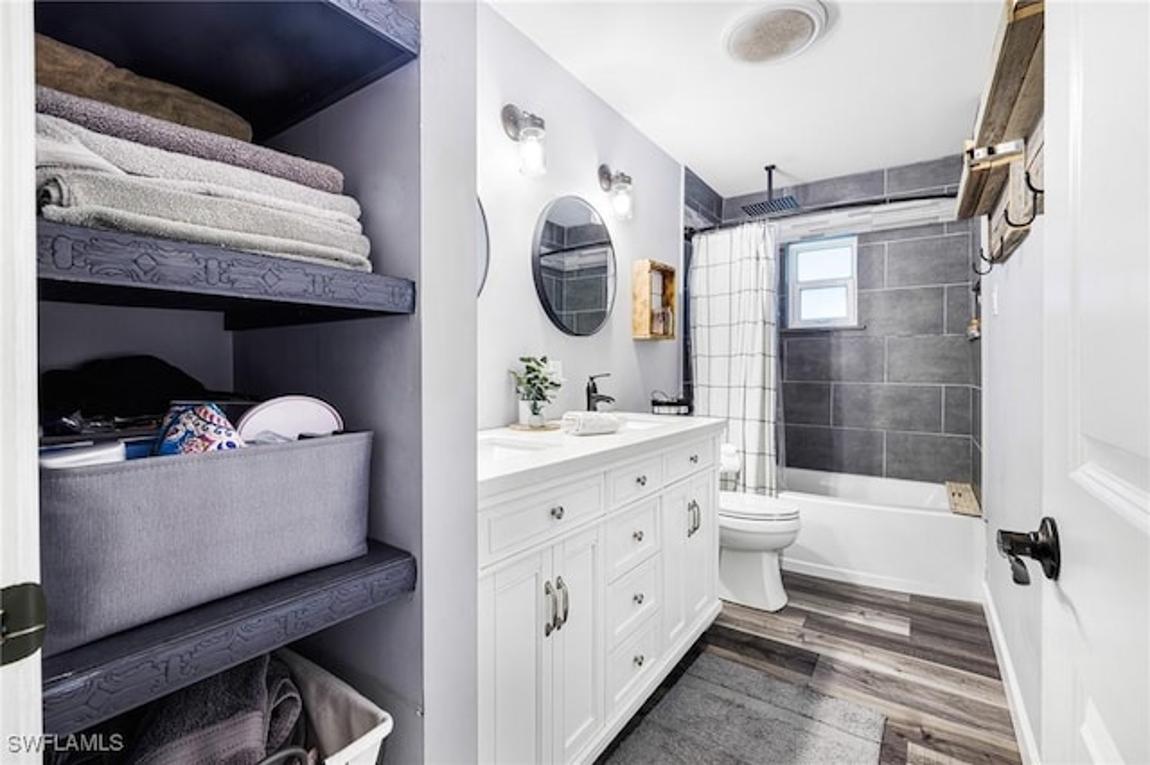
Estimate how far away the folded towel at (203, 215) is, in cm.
56.8
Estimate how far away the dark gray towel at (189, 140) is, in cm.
60.4
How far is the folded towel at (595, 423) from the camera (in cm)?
189.2
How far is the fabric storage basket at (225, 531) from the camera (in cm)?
57.9
